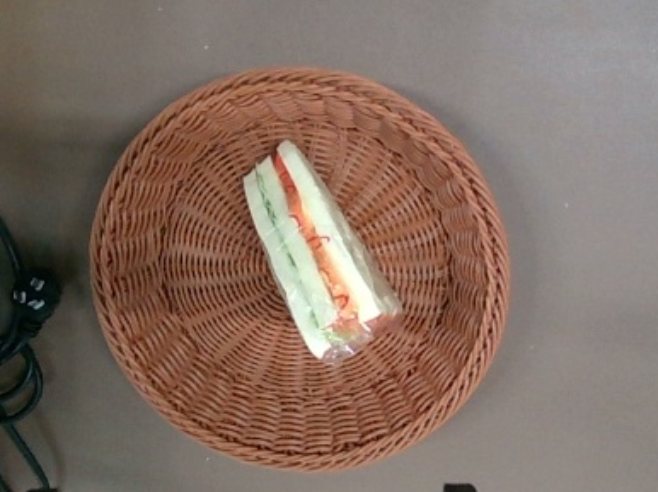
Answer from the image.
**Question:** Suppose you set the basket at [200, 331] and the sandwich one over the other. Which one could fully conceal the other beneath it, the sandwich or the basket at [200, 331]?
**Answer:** the basket

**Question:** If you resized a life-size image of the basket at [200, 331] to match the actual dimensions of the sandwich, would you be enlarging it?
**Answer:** no

